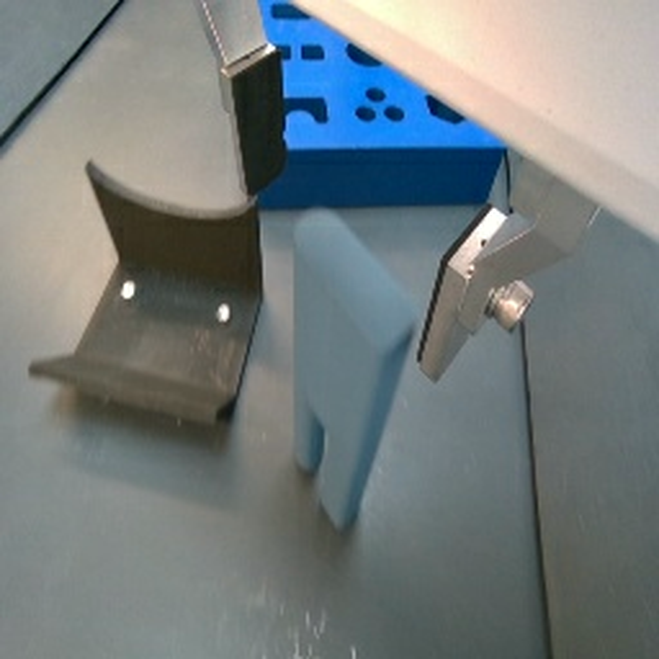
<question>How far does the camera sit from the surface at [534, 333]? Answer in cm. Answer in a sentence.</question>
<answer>It's about 30.6 centimetres away.</answer>
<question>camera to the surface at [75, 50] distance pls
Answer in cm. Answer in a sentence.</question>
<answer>I'd say 45.8 centimetres.</answer>
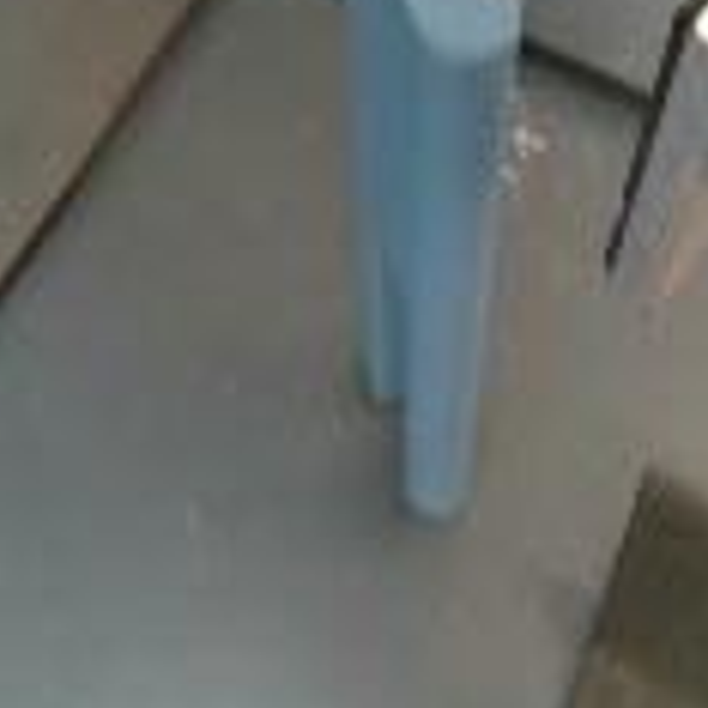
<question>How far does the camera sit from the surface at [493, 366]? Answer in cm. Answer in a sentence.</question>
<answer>It's about 30.6 centimetres away.</answer>
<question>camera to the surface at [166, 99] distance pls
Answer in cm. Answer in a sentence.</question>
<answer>I'd say 35.4 centimetres.</answer>
